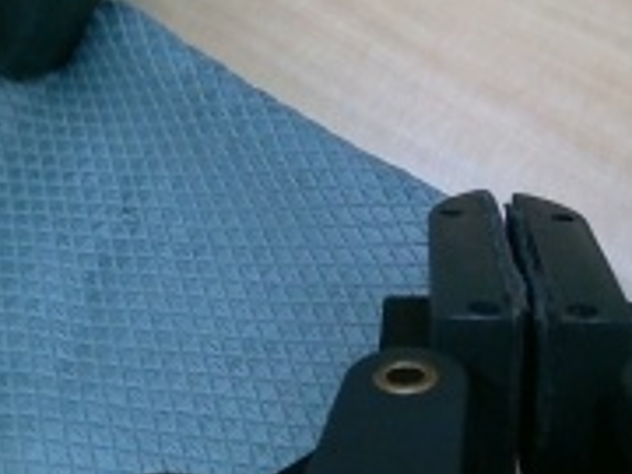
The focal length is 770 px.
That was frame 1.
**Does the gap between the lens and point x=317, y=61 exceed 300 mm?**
no

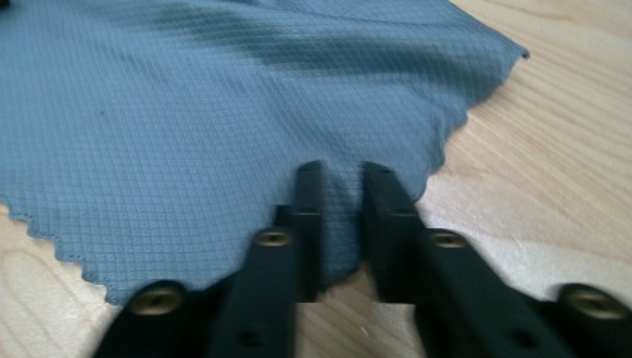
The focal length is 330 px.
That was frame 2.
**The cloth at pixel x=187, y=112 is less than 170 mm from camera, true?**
yes

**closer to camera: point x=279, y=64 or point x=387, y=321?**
Point x=387, y=321, it seems.

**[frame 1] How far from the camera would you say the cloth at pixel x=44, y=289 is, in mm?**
Close to 114 mm.

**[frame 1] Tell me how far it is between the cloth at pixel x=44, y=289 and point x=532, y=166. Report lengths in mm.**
I'd say 79 mm.

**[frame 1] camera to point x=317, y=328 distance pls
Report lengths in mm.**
104 mm, roughly.

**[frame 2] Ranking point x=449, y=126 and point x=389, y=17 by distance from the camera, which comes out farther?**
I'd go with point x=389, y=17.

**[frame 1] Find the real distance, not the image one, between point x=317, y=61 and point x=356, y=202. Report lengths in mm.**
I'd say 47 mm.

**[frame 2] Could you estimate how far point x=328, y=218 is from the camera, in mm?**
Close to 96 mm.

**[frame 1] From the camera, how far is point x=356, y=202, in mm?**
113 mm, roughly.

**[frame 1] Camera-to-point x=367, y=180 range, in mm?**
Close to 115 mm.

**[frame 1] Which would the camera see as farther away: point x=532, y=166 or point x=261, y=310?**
It's point x=532, y=166.

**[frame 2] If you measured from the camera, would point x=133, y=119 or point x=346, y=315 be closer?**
Going with point x=346, y=315.

